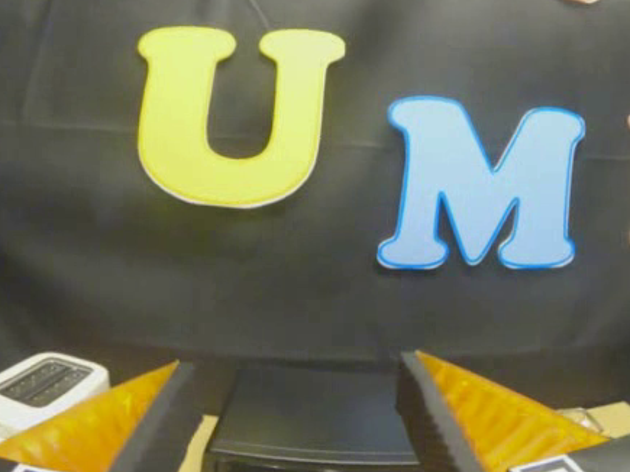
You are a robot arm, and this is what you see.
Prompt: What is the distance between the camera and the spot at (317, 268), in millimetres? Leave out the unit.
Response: 757

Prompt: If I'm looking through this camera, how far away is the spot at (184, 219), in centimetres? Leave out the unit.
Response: 73.8

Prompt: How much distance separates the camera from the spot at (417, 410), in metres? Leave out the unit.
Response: 0.133

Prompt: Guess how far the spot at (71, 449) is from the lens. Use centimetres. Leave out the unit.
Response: 9.3

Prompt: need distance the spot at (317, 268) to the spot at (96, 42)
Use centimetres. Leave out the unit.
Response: 60.4

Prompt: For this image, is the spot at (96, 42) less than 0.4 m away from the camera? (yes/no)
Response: no

